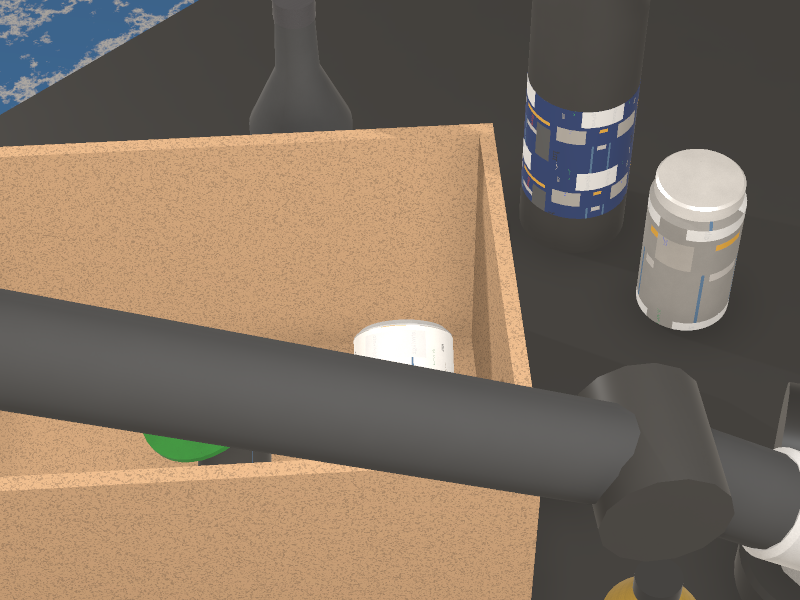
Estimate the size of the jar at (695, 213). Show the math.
Actual size: about 14.7 cm
Edges: (680, 329), (704, 149)
Apparent size = sqrt((704 - 680)^2 + (329 - 149)^2) = 182 px
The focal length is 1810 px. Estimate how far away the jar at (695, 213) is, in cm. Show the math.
Distance = focal length * actual size / apparent size = 1810 * 14.7 / 182 = 146.2 cm
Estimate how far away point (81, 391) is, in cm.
69.0
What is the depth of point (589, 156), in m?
1.419
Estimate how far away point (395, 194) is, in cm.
131.1
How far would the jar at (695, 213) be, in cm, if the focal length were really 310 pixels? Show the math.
Distance = focal length * actual size / apparent size = 310 * 14.7 / 182 = 25.0 cm
